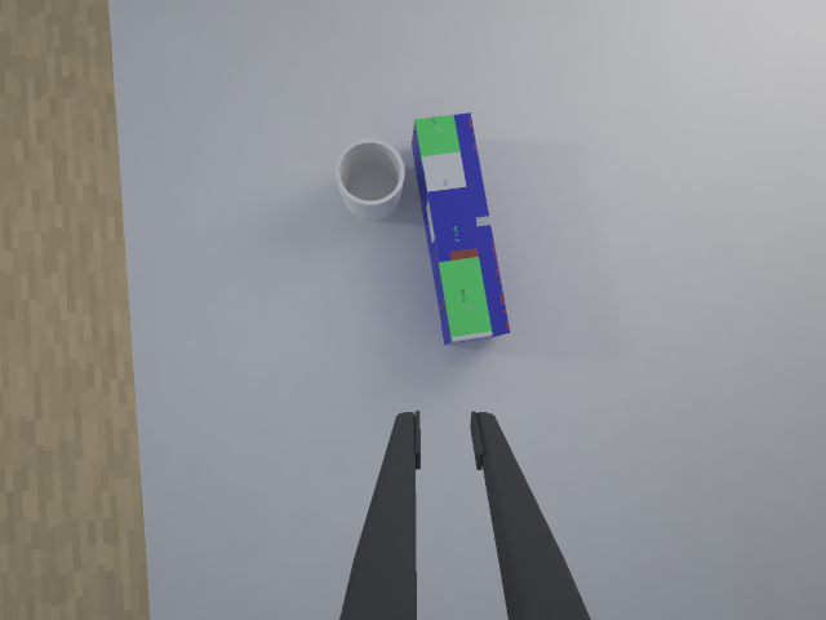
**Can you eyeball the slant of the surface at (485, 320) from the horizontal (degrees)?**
0

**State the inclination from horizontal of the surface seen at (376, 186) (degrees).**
0

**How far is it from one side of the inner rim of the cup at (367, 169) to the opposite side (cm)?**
5.6

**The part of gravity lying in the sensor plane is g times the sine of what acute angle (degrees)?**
8

